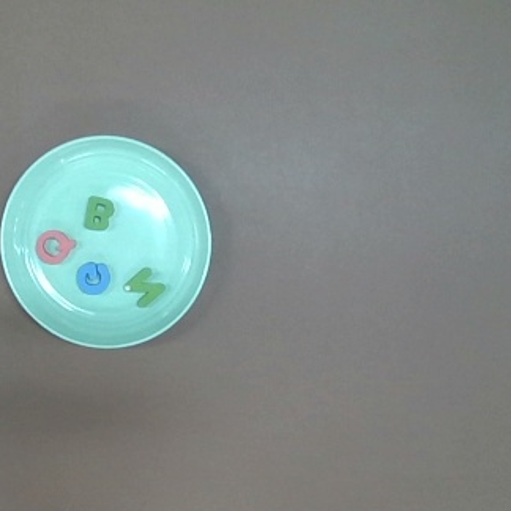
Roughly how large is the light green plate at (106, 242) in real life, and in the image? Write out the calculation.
Actual size ≈ 19.7 cm
Opposite edges: (31, 167), (180, 317)
Apparent size = √((180 - 31)² + (317 - 167)²) = 211 px
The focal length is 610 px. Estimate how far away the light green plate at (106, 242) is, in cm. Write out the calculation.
Depth = focal length · actual size / apparent size = 610 · 19.7 / 211 = 57.0 cm
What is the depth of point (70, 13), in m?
0.562
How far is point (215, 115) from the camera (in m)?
0.578
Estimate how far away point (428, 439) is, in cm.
63.1
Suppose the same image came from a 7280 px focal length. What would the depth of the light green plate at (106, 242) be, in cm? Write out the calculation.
Depth = focal length · actual size / apparent size = 7280 · 19.7 / 211 = 679.7 cm
